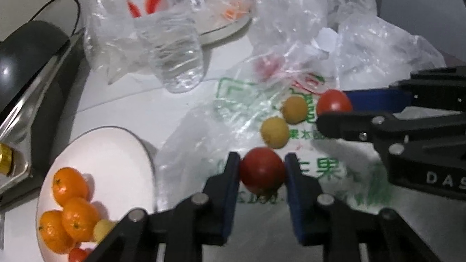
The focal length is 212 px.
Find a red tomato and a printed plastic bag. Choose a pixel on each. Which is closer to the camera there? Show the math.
Red tomato: pixel (263, 175), depth ≈ 10.4 cm
Printed plastic bag: pixel (331, 180), depth ≈ 15.9 cm
Compare the depths: 10.4 < 15.9
Closer: red tomato
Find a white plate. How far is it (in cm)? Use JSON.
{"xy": [113, 156], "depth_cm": 17.5}
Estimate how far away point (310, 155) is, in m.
0.178
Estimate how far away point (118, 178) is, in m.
0.164
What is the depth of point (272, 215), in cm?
14.4
